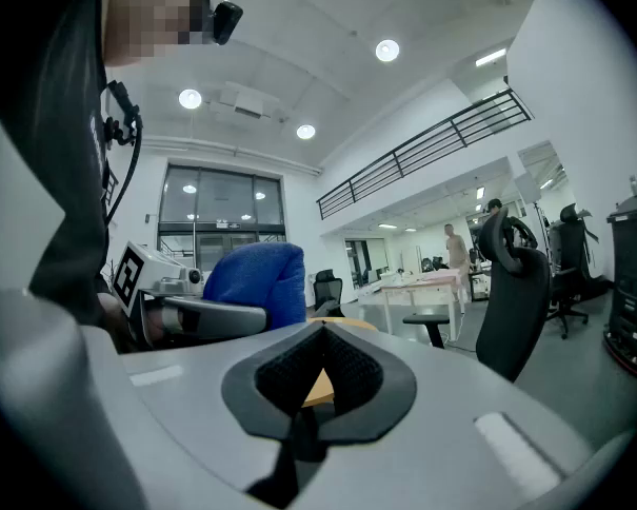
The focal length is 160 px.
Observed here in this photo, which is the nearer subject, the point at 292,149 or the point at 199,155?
the point at 199,155

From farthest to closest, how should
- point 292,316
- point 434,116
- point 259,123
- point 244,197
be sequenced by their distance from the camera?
1. point 244,197
2. point 259,123
3. point 434,116
4. point 292,316

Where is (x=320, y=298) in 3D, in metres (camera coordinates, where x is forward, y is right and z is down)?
(2.310, 0.029, 0.643)

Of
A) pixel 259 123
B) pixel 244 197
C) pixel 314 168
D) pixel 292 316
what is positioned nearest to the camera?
pixel 292 316

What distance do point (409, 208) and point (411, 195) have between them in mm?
979

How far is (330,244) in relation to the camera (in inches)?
220.43

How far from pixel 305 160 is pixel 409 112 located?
359.6 cm

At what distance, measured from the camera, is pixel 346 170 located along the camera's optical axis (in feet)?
14.469

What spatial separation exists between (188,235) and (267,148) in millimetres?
3387

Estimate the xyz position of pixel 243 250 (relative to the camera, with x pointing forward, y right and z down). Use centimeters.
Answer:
(16.8, -8.3, -0.5)

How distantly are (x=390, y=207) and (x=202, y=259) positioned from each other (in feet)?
15.852

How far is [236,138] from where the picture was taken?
3.571 meters

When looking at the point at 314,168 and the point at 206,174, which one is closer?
the point at 206,174

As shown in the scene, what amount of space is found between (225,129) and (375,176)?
4.174 meters

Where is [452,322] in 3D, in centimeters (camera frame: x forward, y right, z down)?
(142.6, 150.9, 80.6)

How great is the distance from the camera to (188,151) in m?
3.126

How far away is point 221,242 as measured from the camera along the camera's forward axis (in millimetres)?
3850

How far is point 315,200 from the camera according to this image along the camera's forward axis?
5517 millimetres

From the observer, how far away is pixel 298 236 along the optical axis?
4923 mm

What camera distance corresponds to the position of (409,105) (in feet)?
8.578

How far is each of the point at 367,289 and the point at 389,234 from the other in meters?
2.701

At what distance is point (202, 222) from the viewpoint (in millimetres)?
3580

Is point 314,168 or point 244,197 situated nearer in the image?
point 244,197
